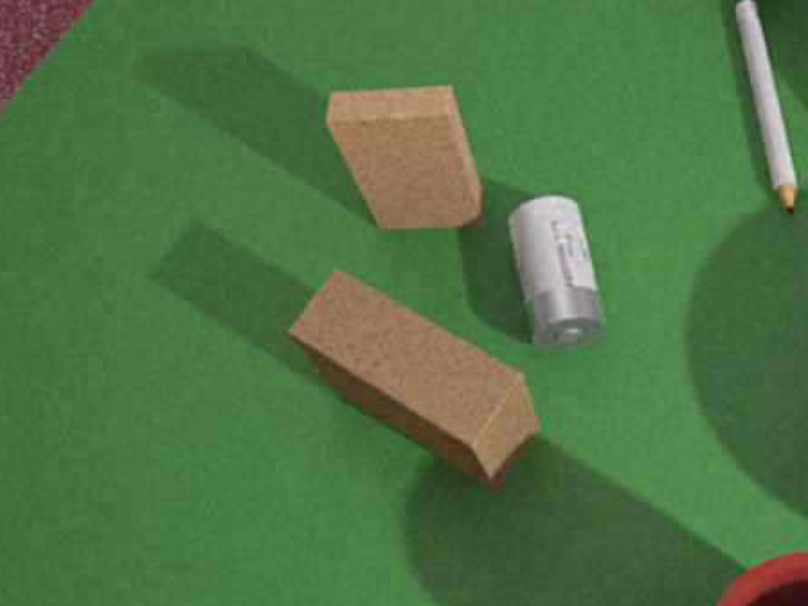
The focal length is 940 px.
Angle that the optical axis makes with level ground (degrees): 61°
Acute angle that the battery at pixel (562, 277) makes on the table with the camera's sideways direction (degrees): 84°
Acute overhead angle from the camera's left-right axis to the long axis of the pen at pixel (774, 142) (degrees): 89°
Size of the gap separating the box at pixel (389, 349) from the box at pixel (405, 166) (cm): 5.4 cm
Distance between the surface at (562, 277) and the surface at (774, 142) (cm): 12.8 cm
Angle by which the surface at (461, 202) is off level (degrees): 90°
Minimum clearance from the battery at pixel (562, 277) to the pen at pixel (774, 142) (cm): 9.1 cm
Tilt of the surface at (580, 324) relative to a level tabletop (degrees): 86°
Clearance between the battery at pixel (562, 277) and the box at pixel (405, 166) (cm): 1.7 cm
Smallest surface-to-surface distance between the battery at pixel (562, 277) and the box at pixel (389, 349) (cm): 2.7 cm
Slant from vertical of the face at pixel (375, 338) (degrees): 90°
